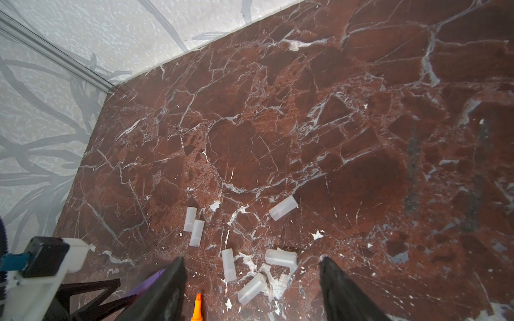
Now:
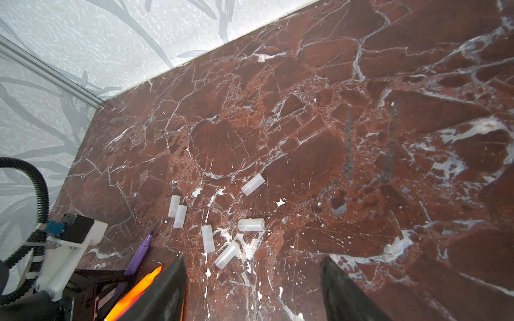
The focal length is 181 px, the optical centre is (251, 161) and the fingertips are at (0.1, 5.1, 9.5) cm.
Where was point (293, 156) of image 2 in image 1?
[335, 177]
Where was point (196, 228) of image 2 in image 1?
[214, 248]
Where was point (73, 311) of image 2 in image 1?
out of view
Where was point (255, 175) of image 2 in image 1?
[286, 196]
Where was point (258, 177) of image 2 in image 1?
[290, 199]
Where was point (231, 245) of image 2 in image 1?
[257, 279]
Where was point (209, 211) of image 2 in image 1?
[229, 231]
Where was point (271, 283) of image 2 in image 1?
out of view
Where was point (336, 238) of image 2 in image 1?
[393, 294]
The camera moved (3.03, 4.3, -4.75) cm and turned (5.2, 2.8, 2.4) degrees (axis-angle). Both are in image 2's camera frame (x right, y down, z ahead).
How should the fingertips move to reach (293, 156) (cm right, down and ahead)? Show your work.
In image 1: (335, 177)
Lens distortion: small
Without the rotation = (335, 177) rotated by (-5.2, -2.8, -2.4) degrees = (326, 190)
Parallax in y = 190 - 156 = 34 px
Pixels from centre = 190 - 161 = 29 px
Depth = (focal length * move down - pixels from centre * move ahead) / parallax = (181 * 4.3 - 29 * (-4.75)) / 34 = (778.3 - (-137.75)) / 34 = 916.05 / 34 = 26.9 cm
Right of the camera ~ 6.4 cm
Down from the camera ~ -0.8 cm
Offset = (right, down, depth) - fingertips = (6.4, -0.8, 26.9) - (0.1, 5.1, 9.5) = (6.3, -5.9, 17.4) cm
Between the fingers? no
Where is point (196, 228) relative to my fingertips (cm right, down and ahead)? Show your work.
In image 1: (214, 248)
Lens distortion: small
Without the rotation = (214, 248) rotated by (-5.2, -2.8, -2.4) degrees = (207, 272)
Parallax in y = 272 - 228 = 44 px
Pixels from centre = 272 - 161 = 111 px
Depth = (focal length * move down - pixels from centre * move ahead) / parallax = (181 * 4.3 - 111 * (-4.75)) / 44 = (778.3 - (-527.25)) / 44 = 1305.55 / 44 = 29.7 cm
Right of the camera ~ -9.1 cm
Down from the camera ~ 10.3 cm
Offset = (right, down, depth) - fingertips = (-9.1, 10.3, 29.7) - (0.1, 5.1, 9.5) = (-9.2, 5.2, 20.2) cm
Between the fingers? no
